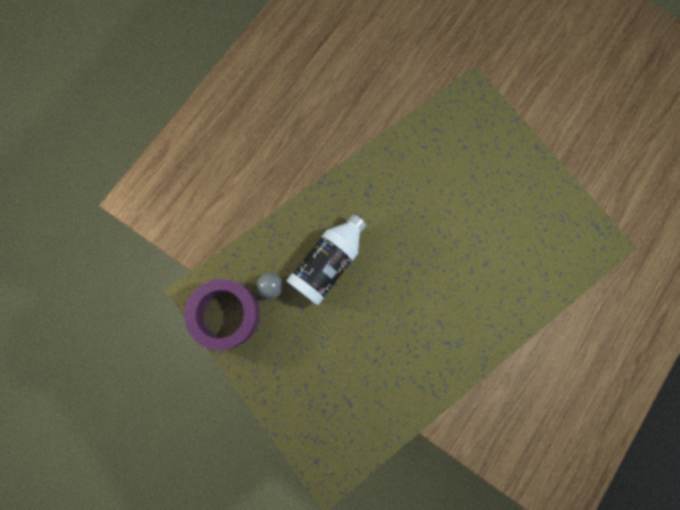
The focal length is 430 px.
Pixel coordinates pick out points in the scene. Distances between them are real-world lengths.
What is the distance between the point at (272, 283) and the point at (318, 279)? 77 mm.
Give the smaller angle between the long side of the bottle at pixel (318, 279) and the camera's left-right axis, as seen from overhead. 53°.
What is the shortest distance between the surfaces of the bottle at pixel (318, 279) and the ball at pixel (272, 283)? 9 mm.
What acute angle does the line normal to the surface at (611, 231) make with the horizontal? 90°.
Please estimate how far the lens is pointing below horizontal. 80°.
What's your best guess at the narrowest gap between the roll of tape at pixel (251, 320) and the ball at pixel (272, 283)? 10 mm.
